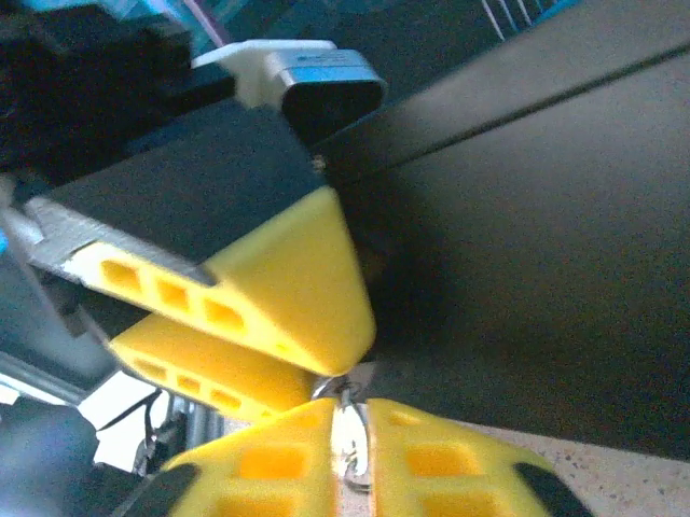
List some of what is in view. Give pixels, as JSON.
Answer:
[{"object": "box", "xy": [518, 247]}, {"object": "key", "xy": [350, 445]}]

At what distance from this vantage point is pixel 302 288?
86 millimetres

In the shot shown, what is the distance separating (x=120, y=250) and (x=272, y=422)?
42mm

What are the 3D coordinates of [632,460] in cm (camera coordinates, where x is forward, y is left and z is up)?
(18.1, -12.4, -8.6)

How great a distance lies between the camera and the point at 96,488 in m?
0.324

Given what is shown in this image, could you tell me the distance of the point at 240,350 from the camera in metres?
0.122

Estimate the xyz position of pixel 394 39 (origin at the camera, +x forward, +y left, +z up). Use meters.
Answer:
(0.499, -0.056, 0.266)

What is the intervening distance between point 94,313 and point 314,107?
9.5 cm

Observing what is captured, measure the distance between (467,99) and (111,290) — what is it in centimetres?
8.6

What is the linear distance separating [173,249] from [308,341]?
0.110 ft

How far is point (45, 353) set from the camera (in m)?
0.626

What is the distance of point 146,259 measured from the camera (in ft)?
0.248

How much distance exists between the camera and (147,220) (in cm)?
7.6

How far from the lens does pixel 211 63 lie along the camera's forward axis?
11.5 cm

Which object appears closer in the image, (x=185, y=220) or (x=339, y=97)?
(x=185, y=220)

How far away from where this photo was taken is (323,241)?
0.088 m

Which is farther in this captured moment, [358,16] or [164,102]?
[358,16]

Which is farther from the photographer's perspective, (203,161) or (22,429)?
(22,429)
